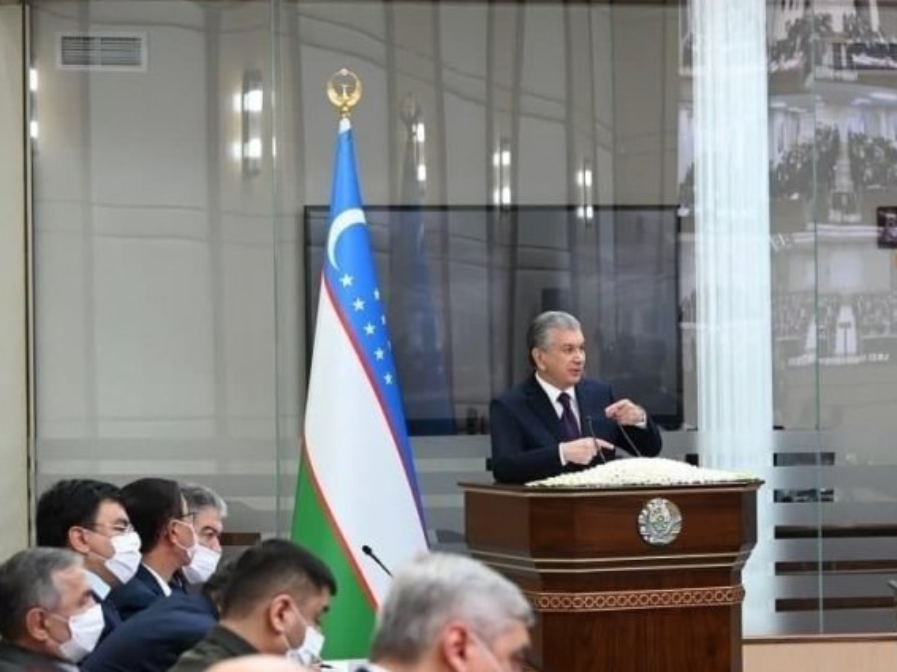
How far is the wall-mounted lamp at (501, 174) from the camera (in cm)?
972.7
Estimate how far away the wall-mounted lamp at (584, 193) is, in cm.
973.4
